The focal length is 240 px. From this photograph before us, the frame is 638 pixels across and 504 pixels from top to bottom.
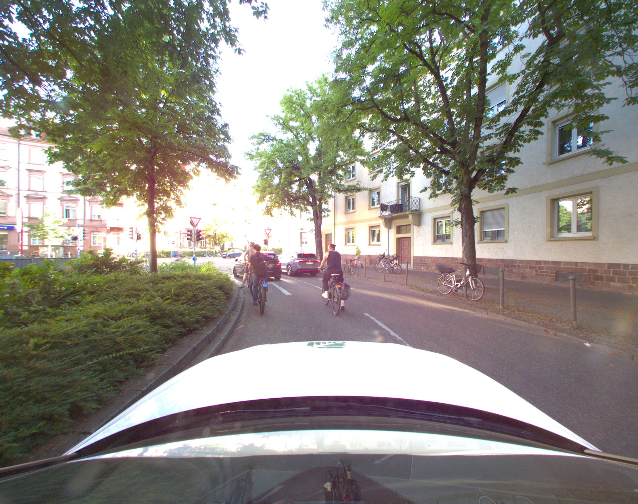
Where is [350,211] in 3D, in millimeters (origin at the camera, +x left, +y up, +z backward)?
(-2559, 3644, -22541)

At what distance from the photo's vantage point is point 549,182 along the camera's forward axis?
31.2 feet

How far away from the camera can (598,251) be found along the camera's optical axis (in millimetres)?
8112

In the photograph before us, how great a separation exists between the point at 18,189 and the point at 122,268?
41.8m

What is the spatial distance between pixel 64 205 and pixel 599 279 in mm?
52948

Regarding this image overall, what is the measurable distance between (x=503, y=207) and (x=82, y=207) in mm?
49043

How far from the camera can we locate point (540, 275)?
975 centimetres

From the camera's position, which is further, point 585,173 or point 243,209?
point 243,209

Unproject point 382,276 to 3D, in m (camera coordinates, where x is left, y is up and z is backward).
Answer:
(-3.27, -1.43, -13.28)

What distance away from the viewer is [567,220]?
941 cm

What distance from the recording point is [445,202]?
1430cm

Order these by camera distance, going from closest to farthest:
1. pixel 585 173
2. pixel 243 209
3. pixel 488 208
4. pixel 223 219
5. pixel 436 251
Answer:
pixel 585 173
pixel 488 208
pixel 436 251
pixel 223 219
pixel 243 209

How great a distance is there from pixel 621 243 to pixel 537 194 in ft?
10.5

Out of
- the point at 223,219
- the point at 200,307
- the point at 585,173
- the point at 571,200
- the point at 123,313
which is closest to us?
the point at 123,313

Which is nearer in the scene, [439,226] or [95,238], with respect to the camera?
[439,226]

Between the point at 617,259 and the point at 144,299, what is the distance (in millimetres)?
12860

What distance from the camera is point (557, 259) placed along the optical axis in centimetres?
923

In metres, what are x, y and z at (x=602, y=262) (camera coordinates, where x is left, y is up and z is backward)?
(-9.30, -0.39, -7.96)

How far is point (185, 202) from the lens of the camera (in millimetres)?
10486

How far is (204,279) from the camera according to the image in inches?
245

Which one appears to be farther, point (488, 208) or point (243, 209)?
point (243, 209)

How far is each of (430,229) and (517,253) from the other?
17.0ft

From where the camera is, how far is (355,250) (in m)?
21.8
